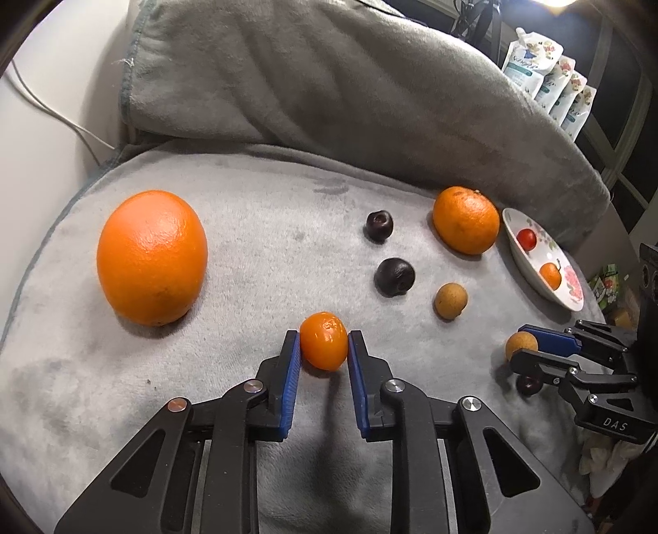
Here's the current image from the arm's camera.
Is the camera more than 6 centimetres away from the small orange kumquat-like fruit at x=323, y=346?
yes
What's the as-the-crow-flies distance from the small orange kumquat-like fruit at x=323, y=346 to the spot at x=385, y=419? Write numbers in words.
five centimetres
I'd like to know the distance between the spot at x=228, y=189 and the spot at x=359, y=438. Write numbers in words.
twenty centimetres
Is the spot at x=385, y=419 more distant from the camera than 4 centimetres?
yes
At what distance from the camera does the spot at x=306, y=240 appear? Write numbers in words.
eighteen centimetres
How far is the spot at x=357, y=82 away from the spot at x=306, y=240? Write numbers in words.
sixteen centimetres
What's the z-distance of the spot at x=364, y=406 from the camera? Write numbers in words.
seven centimetres
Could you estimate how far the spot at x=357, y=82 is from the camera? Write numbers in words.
nineteen centimetres
